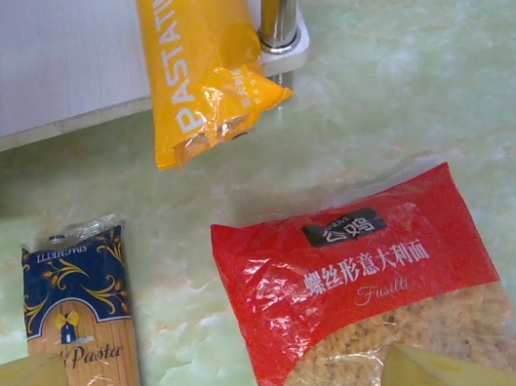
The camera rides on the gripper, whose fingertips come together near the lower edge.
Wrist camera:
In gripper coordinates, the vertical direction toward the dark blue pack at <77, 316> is down.
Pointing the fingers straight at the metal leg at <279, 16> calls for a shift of 3.7 centimeters to the right and 8.9 centimeters up.
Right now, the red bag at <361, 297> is 14.2 centimeters from the gripper tips.
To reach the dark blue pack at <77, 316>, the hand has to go left.
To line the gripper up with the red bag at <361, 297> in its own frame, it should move 7.9 centimeters to the right and 5.6 centimeters down.
